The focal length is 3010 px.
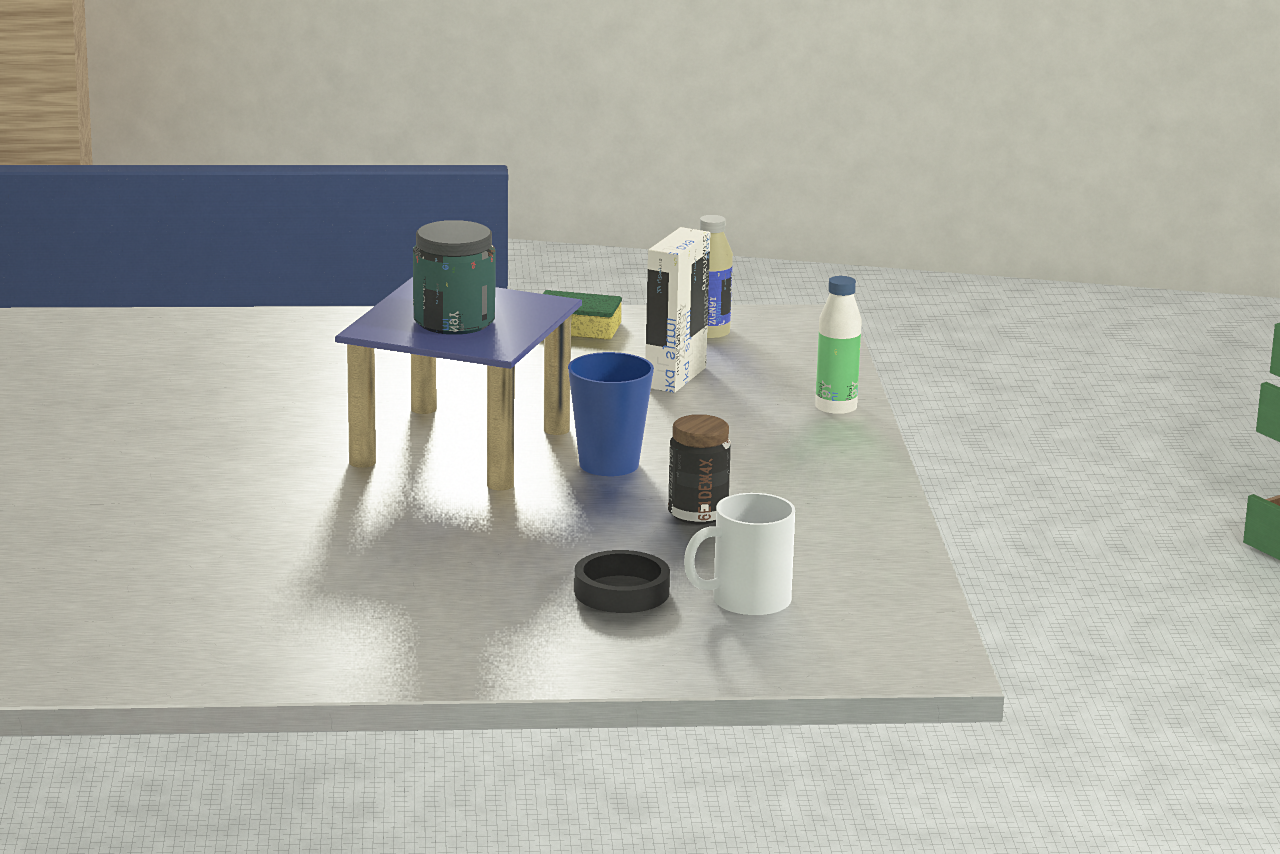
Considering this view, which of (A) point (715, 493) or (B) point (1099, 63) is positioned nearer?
(A) point (715, 493)

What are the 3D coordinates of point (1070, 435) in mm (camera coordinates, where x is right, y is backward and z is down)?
(709, -4960, 14)

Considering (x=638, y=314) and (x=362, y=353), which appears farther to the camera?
(x=638, y=314)

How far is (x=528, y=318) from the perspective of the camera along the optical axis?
322.1 cm

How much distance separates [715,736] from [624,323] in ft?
2.086

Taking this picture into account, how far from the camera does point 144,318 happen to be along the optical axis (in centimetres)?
362.2

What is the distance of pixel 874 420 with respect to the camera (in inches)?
132.70

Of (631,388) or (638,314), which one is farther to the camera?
(638,314)

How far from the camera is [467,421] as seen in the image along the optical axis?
334.2 centimetres

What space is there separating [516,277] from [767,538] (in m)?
2.796

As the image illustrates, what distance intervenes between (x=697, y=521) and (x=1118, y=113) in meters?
2.658

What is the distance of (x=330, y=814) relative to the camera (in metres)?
3.757

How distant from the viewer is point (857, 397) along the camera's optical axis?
133.99 inches

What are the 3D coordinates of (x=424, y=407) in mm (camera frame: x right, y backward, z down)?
(-240, -3357, -22)

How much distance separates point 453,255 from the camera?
3135 mm

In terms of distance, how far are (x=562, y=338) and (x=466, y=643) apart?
0.535 meters

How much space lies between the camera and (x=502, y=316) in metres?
3.225

